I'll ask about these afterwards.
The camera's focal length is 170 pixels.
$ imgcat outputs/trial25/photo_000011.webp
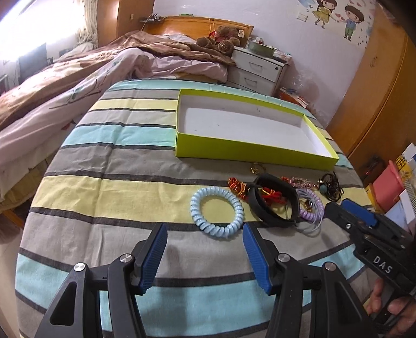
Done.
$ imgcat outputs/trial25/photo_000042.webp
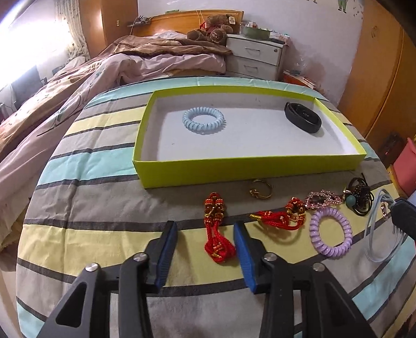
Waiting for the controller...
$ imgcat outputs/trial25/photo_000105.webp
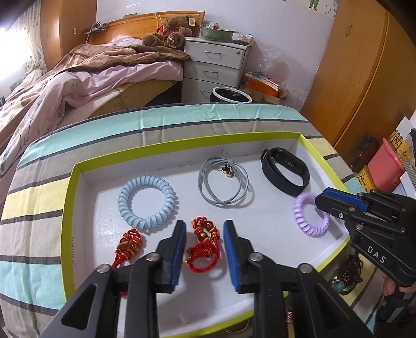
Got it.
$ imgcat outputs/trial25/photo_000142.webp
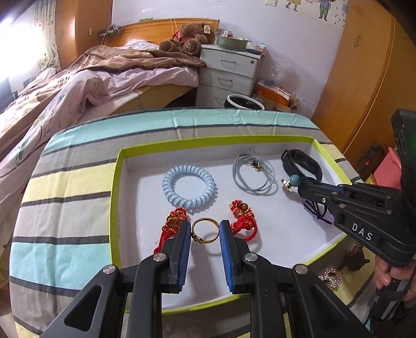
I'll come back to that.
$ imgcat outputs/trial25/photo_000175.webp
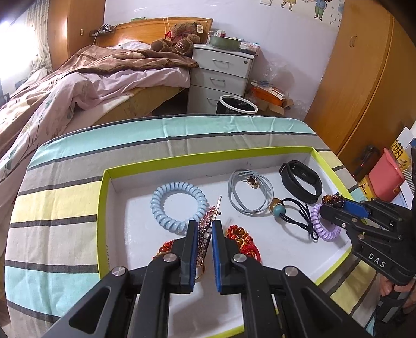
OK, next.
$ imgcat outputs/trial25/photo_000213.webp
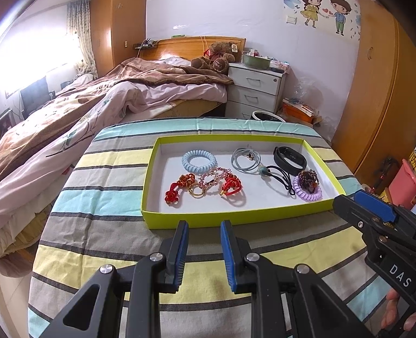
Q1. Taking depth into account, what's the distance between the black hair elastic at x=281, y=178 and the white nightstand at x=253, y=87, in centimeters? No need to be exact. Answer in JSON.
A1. {"answer_cm": 105}

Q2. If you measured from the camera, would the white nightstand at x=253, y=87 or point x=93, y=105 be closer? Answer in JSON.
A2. {"answer": "point x=93, y=105"}

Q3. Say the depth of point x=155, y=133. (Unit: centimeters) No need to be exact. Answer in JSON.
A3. {"answer_cm": 34}

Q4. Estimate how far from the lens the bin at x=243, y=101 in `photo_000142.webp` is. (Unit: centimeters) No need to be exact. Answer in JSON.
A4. {"answer_cm": 107}

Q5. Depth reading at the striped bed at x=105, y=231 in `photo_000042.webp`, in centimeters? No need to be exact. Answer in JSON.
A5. {"answer_cm": 11}

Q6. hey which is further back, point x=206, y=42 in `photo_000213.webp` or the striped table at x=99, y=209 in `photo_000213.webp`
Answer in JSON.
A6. {"answer": "point x=206, y=42 in `photo_000213.webp`"}

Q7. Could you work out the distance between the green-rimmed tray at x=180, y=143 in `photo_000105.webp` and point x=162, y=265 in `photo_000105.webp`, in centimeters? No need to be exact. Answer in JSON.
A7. {"answer_cm": 12}

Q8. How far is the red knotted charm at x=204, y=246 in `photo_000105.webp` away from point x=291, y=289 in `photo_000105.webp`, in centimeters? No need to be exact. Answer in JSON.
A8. {"answer_cm": 7}

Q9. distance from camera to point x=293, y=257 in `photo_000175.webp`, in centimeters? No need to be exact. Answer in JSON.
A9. {"answer_cm": 13}

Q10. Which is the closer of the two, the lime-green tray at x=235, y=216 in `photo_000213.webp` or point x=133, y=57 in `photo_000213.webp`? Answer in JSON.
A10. {"answer": "lime-green tray at x=235, y=216 in `photo_000213.webp`"}

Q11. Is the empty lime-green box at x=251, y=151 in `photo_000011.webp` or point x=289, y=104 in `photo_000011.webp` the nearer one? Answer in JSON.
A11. {"answer": "empty lime-green box at x=251, y=151 in `photo_000011.webp`"}

